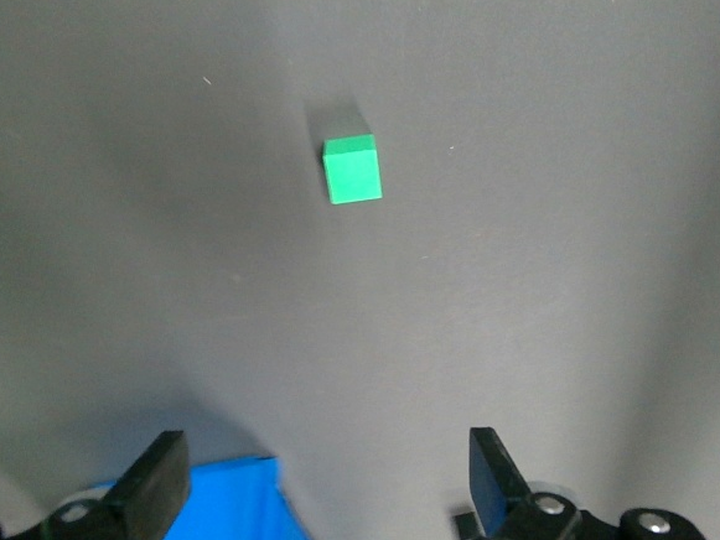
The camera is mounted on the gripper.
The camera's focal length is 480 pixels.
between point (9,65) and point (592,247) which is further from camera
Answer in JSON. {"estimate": "point (592,247)"}
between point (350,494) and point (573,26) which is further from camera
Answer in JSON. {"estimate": "point (350,494)"}
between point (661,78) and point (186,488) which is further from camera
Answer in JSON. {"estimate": "point (661,78)"}
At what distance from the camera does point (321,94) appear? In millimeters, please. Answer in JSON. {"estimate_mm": 330}
